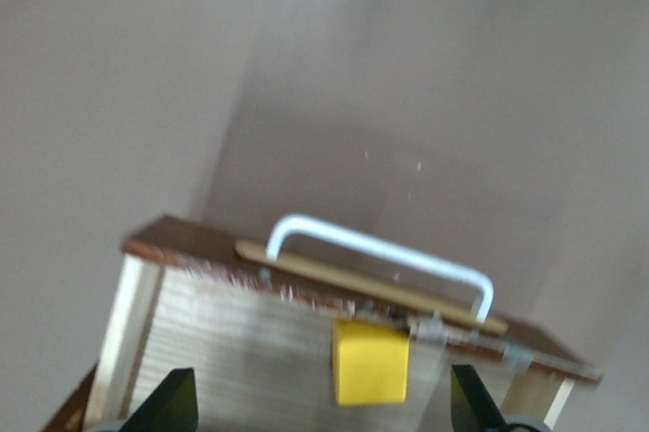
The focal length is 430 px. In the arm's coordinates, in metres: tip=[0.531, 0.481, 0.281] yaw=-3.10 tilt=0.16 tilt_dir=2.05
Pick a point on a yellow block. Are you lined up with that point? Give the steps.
Yellow block: at (369, 352)
Going straight down, the gripper lands at: (320, 204)
Error right in the picture ≈ 0.029 m
Error up in the picture ≈ -0.063 m
Picture right, in the arm's axes = (cos(yaw), sin(yaw)) = (cos(-3.10), sin(-3.10)) = (-0.999, -0.042)
Picture up, in the arm's axes = (-sin(yaw), cos(yaw)) = (0.042, -0.999)
Move = error right × picture right + error up × picture up = 0.029 × (-0.999, -0.042) + (-0.063) × (0.042, -0.999) = (-0.032, 0.062) m
Goal = tip + move = (0.531, 0.481) + (-0.032, 0.062) = (0.499, 0.543) m
Distance to move = √((-0.032)² + 0.062²) = 0.070 m
Lined up (within 0.02 m)? 0.070 ≥ 0.02, so no
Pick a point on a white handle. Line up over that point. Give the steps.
White handle: at (295, 223)
Going straight down, the gripper lands at: (320, 204)
Error right in the picture ≈ -0.017 m
Error up in the picture ≈ 0.023 m (measured in the arm's xy plane; from this camera angle, the point appears below the landing spot)
Picture right, in the arm's axes = (cos(yaw), sin(yaw)) = (cos(-3.10), sin(-3.10)) = (-0.999, -0.042)
Picture up, in the arm's axes = (-sin(yaw), cos(yaw)) = (0.042, -0.999)
Move = error right × picture right + error up × picture up = -0.017 × (-0.999, -0.042) + 0.023 × (0.042, -0.999) = (0.018, -0.022) m
Goal = tip + move = (0.531, 0.481) + (0.018, -0.022) = (0.549, 0.459) m
Distance to move = √(0.018² + (-0.022)²) = 0.028 m
Lined up before moving (within 0.02 m)? 0.028 ≥ 0.02, so no
